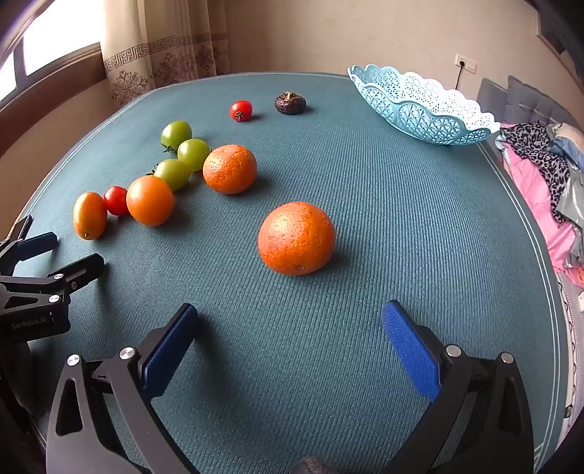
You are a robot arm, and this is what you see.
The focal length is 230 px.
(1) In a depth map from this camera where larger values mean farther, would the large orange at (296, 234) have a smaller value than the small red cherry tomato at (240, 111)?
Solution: yes
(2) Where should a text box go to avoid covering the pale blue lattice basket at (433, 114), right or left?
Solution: left
